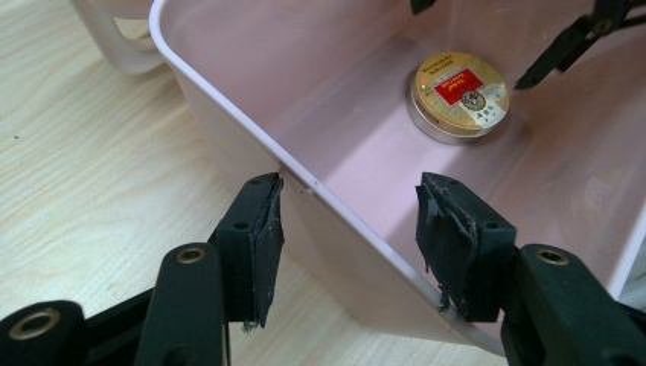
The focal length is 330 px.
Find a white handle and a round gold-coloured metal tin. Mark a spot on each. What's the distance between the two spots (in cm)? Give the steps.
White handle: pixel (133, 57), depth ≈ 21.7 cm
Round gold-coloured metal tin: pixel (459, 102), depth ≈ 23.2 cm
Gap across the image ≈ 22.3 cm
Depth gap = 23.2 − 21.7 = 1.5 cm
Total distance = √(gap across the image² + depth gap²) = √(22.3² + 1.5²) = 22.4 cm
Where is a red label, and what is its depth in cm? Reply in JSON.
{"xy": [463, 83], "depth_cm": 23.8}
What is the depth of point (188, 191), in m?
0.215
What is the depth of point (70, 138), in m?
0.220
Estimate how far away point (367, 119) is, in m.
0.248
